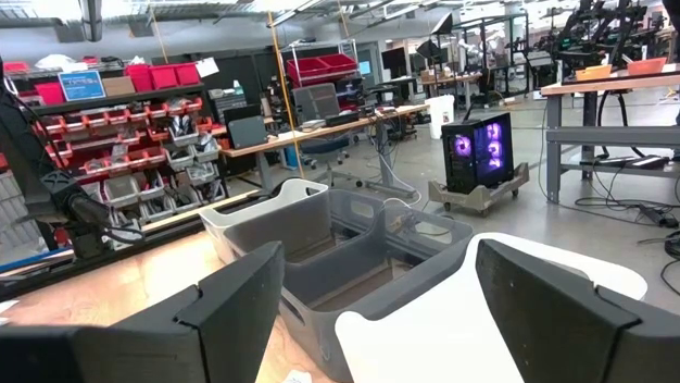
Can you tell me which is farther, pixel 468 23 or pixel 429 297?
pixel 468 23

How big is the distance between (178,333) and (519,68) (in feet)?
16.595

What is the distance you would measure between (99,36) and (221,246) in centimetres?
414.1

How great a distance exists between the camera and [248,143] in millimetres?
2065

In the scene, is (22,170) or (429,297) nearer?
(429,297)

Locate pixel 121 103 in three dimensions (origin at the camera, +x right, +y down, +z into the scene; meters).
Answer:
(-1.114, -0.445, 1.790)

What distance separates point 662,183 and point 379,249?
2.585 meters

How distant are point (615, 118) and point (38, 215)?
299.2 cm

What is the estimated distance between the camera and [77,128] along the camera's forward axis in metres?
1.749

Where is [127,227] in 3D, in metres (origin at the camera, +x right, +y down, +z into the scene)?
(-0.426, 0.073, 0.706)

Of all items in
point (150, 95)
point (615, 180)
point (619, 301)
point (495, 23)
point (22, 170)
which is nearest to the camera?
point (619, 301)

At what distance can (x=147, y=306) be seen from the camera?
48.1 cm

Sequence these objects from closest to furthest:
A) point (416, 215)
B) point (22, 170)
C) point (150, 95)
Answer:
point (416, 215), point (22, 170), point (150, 95)

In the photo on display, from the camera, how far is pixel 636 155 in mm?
2164

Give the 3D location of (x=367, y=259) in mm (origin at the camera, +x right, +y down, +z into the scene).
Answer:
(38, 92, 476)

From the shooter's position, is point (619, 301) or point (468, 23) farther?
point (468, 23)

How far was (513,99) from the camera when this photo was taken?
14.269 ft

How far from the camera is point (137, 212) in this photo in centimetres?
198.7

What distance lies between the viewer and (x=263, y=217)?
522 mm

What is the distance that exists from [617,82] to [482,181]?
902 mm

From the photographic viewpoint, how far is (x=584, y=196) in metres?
2.205

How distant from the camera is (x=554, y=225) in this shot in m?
1.952

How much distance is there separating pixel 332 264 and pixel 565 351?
38.2cm
